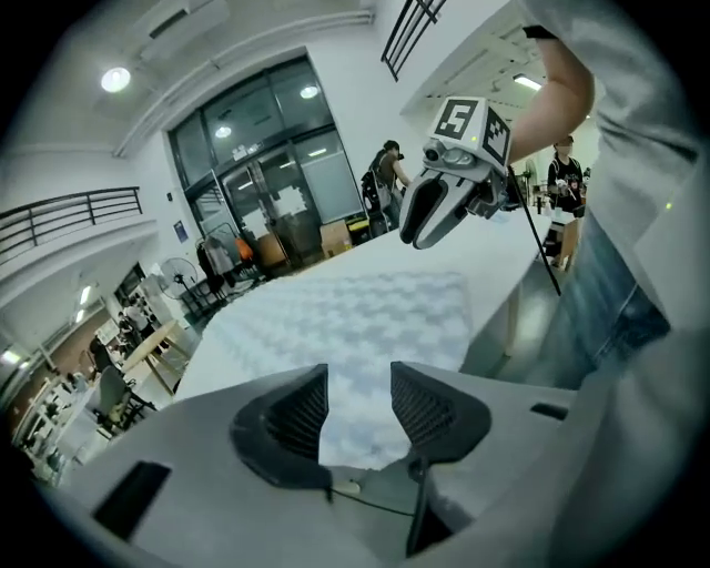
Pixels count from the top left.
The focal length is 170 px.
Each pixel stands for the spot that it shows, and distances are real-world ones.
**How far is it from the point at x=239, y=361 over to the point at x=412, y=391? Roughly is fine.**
30 cm

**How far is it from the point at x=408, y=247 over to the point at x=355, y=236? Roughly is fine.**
253 cm

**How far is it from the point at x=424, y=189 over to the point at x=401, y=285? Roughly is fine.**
17 cm

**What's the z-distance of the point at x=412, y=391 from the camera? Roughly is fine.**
8 cm

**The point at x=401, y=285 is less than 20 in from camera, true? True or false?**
true

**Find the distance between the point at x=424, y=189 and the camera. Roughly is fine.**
20 cm

